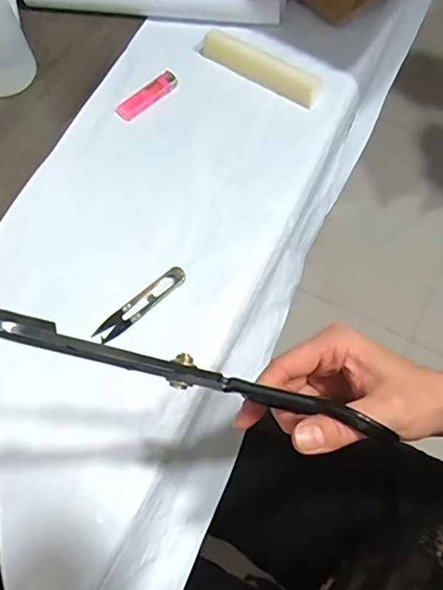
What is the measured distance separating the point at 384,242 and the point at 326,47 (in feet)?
2.475

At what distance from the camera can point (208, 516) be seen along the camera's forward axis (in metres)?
0.474

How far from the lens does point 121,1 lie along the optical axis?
64.6 cm

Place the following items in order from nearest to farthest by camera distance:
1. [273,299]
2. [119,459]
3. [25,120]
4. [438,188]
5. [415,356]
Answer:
1. [119,459]
2. [273,299]
3. [25,120]
4. [415,356]
5. [438,188]

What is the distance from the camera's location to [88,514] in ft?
1.335

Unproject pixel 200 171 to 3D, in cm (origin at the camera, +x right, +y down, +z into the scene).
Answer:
(-2.2, -13.2, 54.8)

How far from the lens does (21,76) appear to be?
0.600m

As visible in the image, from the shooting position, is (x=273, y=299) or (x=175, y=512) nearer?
(x=175, y=512)

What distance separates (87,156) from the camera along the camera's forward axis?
55.7cm

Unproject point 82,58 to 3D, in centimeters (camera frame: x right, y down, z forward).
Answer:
(-17.0, -29.0, 63.4)

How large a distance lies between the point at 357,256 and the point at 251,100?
2.676 ft

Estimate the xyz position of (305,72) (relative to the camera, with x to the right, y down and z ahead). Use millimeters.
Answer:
(94, -248, 580)

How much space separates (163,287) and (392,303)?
93.1cm

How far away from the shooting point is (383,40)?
2.110ft

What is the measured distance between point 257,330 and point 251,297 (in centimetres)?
3.5

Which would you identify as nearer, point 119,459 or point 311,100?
point 119,459

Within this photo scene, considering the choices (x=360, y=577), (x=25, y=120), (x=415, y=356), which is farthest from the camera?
(x=415, y=356)

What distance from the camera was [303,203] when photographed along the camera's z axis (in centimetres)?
55.6

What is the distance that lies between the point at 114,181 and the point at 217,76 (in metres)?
0.181

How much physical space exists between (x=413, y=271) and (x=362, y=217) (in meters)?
0.192

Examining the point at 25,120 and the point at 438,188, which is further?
the point at 438,188

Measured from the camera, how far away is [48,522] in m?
0.401

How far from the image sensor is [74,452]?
16.97 inches
